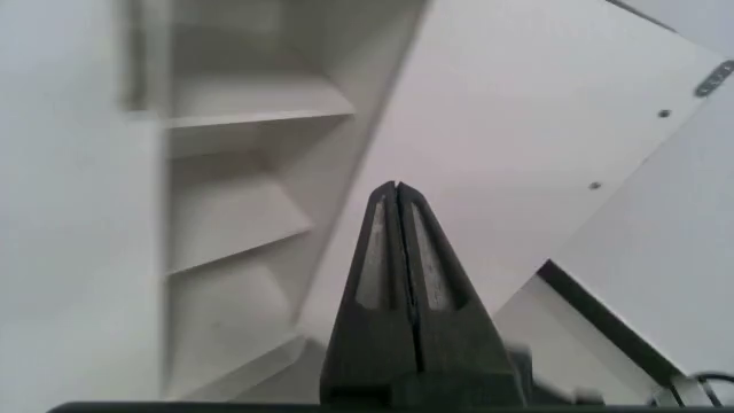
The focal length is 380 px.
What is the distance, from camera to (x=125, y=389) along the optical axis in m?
0.295

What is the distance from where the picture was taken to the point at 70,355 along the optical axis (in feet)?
0.783

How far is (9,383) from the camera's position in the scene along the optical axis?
0.219m

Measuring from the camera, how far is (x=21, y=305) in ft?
0.651
